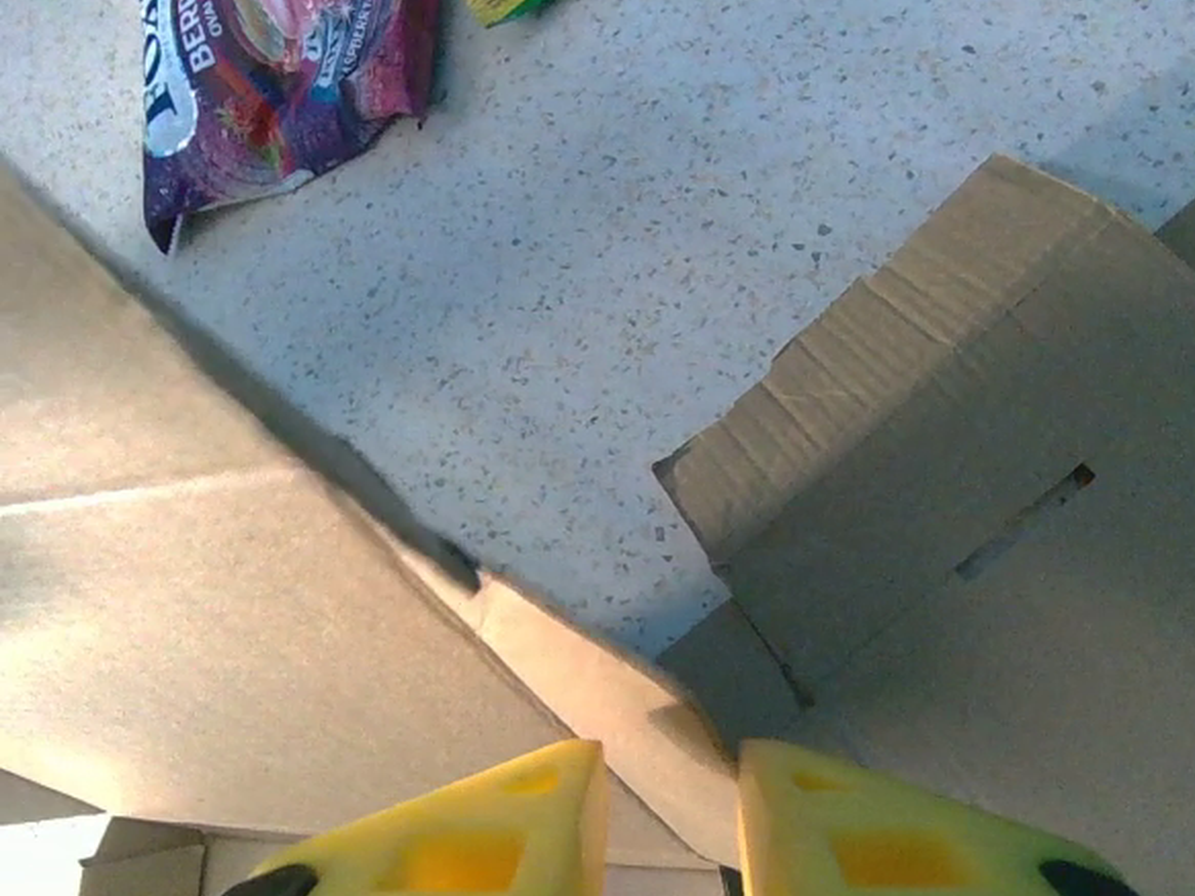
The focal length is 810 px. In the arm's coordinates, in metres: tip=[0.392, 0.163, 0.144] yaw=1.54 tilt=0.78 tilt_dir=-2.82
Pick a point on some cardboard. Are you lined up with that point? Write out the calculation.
Cardboard: pixel (1062, 653)
Spot straight below the gripper: (826, 733)
Offset right in the image: about 0.057 m
Offset up in the image: about 0.019 m
Image right, in the arm's axes = (cos(yaw), sin(yaw)) = (cos(1.54), sin(1.54)) = (0.031, 1.000)
Image up, in the arm's axes = (-sin(yaw), cos(yaw)) = (-1.000, 0.031)
Move = offset right * image right + offset up * image up = 0.057 * (0.031, 1.000) + 0.019 * (-1.000, 0.031) = (-0.017, 0.058) m
New position = tip + move = (0.392, 0.163) + (-0.017, 0.058) = (0.375, 0.221) m
Distance to move = sqrt((-0.017)^2 + 0.058^2) = 0.060 m
Lined up (within 0.02 m)? 0.060 >= 0.02, so no
